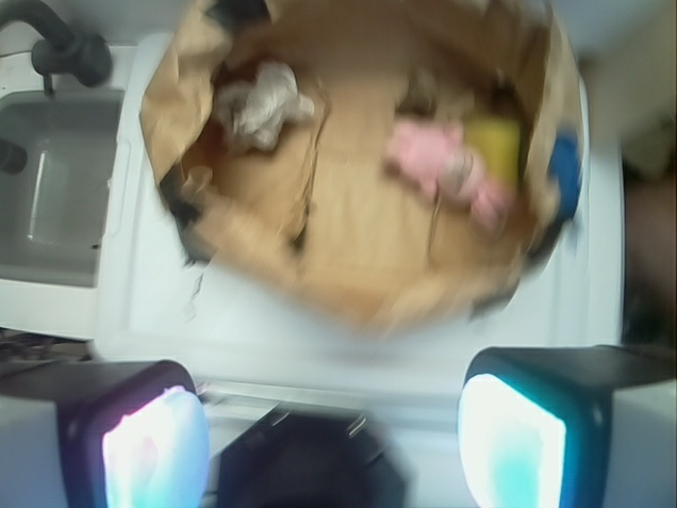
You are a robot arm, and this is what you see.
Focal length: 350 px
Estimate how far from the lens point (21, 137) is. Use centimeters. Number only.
30.3
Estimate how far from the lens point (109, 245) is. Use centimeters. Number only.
28.4
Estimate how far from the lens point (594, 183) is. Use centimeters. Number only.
30.9
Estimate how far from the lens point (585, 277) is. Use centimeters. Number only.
29.9
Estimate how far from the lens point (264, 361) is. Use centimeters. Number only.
27.8
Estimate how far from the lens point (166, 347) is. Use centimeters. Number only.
27.4
